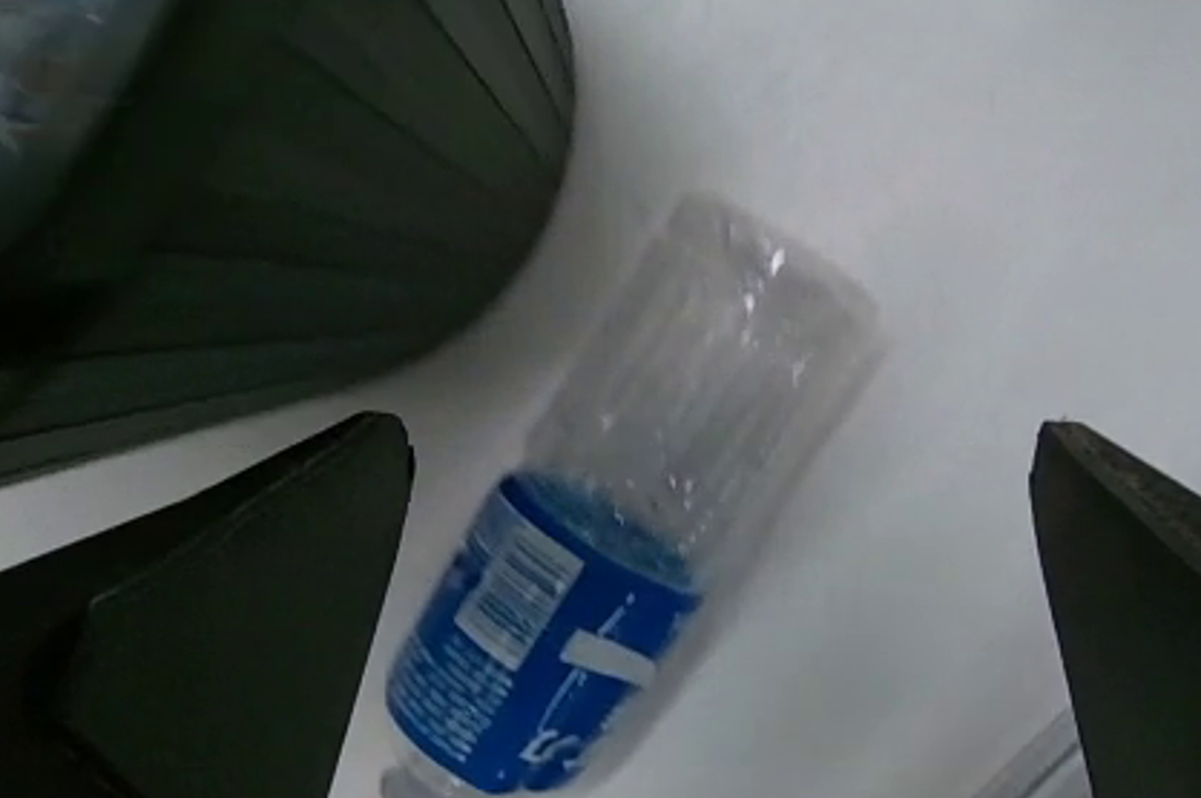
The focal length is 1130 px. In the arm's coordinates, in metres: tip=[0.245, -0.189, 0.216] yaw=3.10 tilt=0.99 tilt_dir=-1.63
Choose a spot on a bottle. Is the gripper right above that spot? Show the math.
Bottle: pixel (734, 351)
Spot straight below the gripper: (721, 437)
Error right in the image ≈ 0.004 m
Error up in the image ≈ 0.026 m
Image right, in the arm's axes = (cos(yaw), sin(yaw)) = (cos(3.10), sin(3.10)) = (-0.999, 0.042)
Image up, in the arm's axes = (-sin(yaw), cos(yaw)) = (-0.042, -0.999)
Move = error right · image right + error up · image up = 0.004 · (-0.999, 0.042) + 0.026 · (-0.042, -0.999) = (-0.005, -0.026) m
Target = tip + move = (0.245, -0.189) + (-0.005, -0.026) = (0.240, -0.215) m
Length of the move = √((-0.005)² + (-0.026)²) = 0.026 m
Lined up (within 0.02 m)? 0.026 ≥ 0.02, so no
